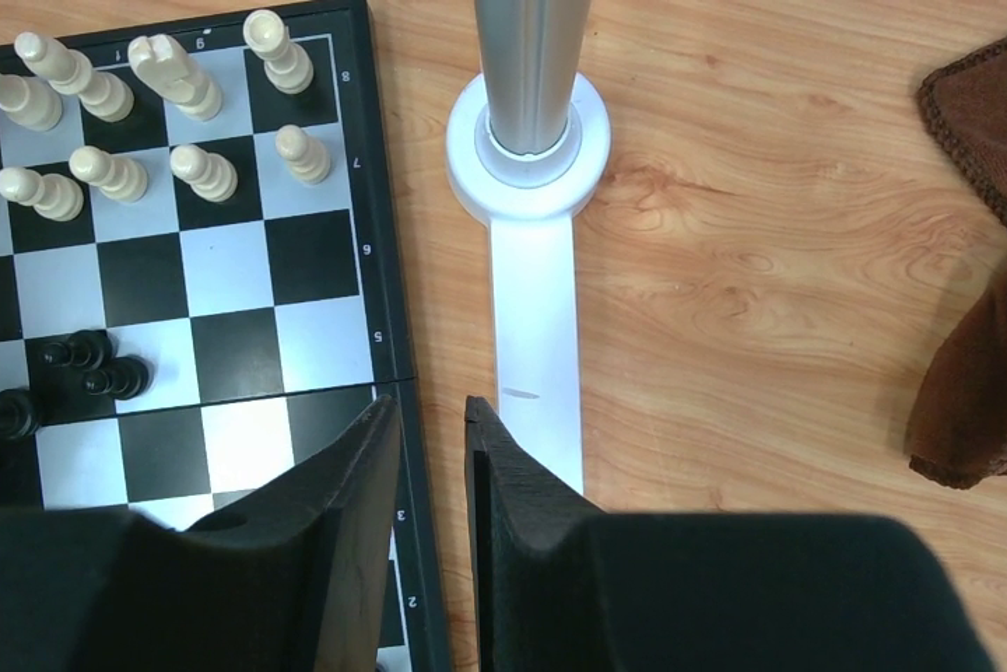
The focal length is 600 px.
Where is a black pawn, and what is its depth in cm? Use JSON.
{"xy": [120, 381], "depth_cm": 20.8}
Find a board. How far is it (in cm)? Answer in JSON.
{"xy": [244, 287], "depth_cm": 21.9}
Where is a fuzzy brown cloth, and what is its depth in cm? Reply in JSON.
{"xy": [981, 423], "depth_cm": 20.5}
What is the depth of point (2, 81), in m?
0.197
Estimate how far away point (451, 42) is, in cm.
23.5
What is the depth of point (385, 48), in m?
0.235
